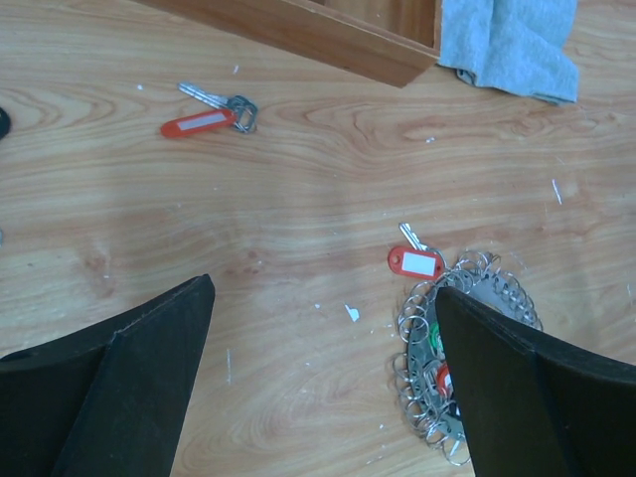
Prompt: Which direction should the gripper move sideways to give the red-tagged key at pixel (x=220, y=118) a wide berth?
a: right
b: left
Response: a: right

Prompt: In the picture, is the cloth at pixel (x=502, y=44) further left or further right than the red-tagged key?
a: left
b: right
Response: b: right

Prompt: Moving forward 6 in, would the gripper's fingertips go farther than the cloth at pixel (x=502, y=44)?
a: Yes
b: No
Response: b: No

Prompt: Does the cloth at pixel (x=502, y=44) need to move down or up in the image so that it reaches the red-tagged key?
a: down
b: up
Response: a: down

